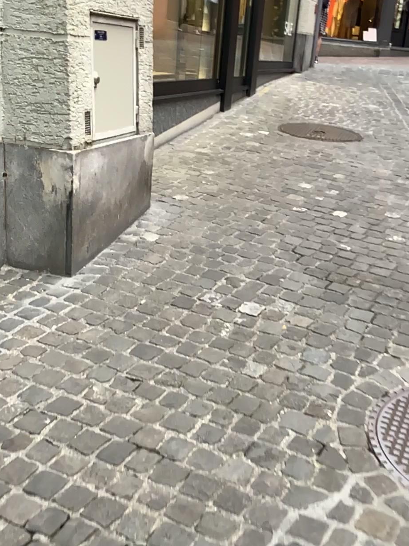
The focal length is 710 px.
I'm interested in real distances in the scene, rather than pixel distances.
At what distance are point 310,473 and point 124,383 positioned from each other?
2.34 feet

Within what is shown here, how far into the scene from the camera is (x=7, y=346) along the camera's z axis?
253cm

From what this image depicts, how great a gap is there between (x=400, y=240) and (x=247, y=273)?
3.33 feet

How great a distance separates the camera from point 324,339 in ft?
8.74

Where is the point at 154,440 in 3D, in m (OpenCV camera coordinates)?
(-0.15, 0.49, 2.09)

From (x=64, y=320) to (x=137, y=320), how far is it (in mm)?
279

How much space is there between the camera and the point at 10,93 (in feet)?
9.47

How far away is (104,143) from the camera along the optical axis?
3133 mm

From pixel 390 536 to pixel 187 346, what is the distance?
1069 mm

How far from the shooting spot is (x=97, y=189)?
3166 millimetres

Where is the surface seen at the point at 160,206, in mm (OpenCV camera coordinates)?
(-243, -371, 3968)

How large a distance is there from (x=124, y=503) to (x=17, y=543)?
0.28m

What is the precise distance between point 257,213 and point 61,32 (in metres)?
1.54

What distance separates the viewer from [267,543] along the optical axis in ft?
5.64

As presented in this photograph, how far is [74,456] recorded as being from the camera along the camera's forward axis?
6.55 ft

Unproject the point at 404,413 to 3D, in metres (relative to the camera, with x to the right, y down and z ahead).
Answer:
(0.65, 0.46, 2.27)

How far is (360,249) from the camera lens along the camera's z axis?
11.6ft

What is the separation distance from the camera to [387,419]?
2230 millimetres

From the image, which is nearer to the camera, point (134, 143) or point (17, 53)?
point (17, 53)
